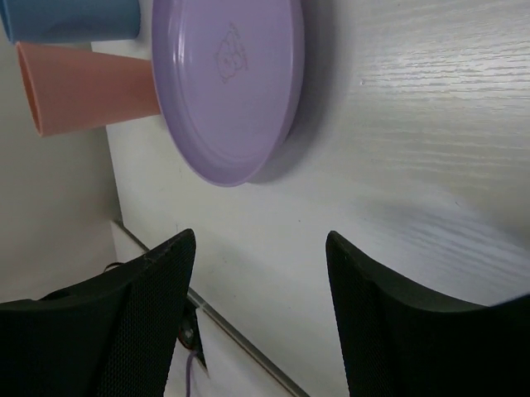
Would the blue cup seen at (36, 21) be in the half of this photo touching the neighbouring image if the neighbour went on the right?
no
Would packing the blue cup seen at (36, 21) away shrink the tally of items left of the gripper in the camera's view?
yes
